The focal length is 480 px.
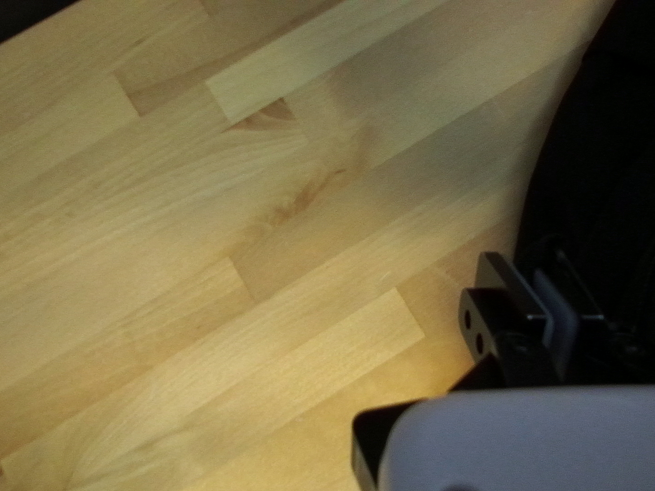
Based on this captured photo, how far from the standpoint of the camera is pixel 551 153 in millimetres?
227

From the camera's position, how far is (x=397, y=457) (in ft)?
0.241

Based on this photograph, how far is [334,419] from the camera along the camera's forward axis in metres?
0.227

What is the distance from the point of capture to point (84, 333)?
0.230 metres

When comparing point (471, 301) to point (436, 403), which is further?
point (471, 301)

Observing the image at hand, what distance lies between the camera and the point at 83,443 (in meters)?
0.224

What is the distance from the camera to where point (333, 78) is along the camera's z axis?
0.247m

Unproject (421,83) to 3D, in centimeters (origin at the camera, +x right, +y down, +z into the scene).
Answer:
(4.8, -8.3, 24.8)

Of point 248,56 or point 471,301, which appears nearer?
point 471,301

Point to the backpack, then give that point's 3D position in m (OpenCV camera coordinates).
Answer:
(649, 173), at (0.141, -0.032, 0.213)

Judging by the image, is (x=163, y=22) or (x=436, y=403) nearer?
(x=436, y=403)

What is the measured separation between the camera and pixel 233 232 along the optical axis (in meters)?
0.237

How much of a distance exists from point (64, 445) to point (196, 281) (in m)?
0.099

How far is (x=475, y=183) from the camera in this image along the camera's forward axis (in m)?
0.242

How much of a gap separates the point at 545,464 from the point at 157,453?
0.667 ft

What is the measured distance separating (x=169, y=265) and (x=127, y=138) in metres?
0.069

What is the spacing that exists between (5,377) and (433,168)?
23.3cm

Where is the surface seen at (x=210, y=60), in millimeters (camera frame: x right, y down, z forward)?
(-61, -96, 247)
